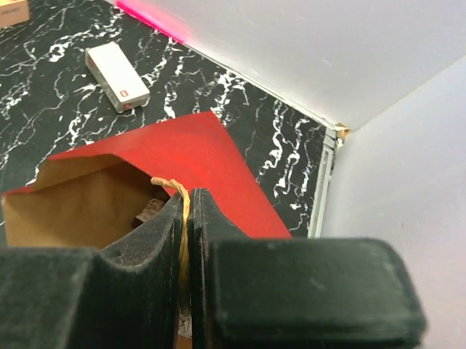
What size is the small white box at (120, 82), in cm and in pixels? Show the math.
Real span ≈ 12.1 cm
Endpoints: (97, 46), (136, 106)
Apparent span = √((136 − 97)² + (106 − 46)²) = 72 px
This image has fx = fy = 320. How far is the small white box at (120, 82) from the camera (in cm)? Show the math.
Depth = focal length × real span / apparent span = 320 × 12.1 / 72 = 53.8 cm
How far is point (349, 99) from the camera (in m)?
0.672
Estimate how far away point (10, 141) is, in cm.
44.4
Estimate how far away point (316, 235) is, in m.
0.564
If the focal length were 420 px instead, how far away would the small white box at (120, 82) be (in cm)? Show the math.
Depth = focal length × real span / apparent span = 420 × 12.1 / 72 = 70.6 cm
